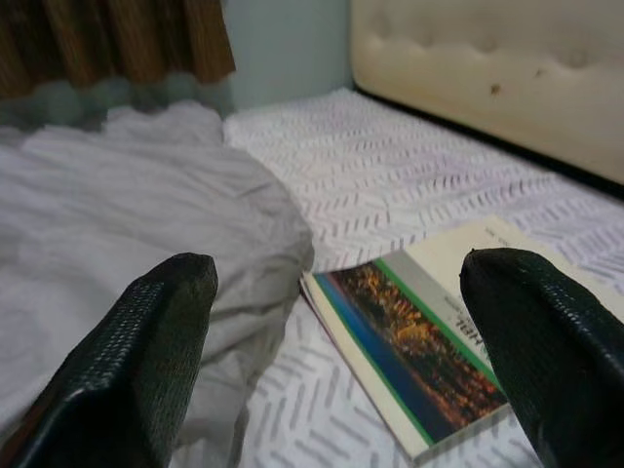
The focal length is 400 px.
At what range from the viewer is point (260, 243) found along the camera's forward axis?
484mm

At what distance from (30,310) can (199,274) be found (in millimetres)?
404

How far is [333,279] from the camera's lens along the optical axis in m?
0.436

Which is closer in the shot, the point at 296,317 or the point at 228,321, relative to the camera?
the point at 228,321

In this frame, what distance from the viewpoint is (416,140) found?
78.6 centimetres

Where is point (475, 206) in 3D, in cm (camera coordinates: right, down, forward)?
(23.1, -4.4, 56.6)

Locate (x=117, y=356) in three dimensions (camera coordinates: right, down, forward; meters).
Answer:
(-0.031, 0.019, 0.060)

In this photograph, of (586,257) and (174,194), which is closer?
(586,257)

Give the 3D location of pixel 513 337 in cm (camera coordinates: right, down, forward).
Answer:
(4.0, 2.1, 7.9)

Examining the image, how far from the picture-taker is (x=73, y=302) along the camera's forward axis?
40.1 cm

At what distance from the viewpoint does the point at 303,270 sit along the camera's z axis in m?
0.438

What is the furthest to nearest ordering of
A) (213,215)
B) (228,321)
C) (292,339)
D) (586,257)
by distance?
1. (213,215)
2. (586,257)
3. (292,339)
4. (228,321)

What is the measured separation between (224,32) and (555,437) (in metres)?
0.982

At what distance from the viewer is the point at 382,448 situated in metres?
0.295

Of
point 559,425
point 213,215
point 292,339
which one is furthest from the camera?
point 213,215

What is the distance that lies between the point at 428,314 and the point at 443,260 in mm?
93

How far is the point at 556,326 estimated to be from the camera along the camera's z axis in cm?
6.7

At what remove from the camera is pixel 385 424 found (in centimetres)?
30.6

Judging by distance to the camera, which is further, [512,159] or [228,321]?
[512,159]

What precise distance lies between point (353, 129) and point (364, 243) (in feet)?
1.419

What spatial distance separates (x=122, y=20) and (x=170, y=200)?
1.525 feet

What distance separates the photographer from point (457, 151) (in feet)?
2.406

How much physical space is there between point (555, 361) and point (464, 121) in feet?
2.611
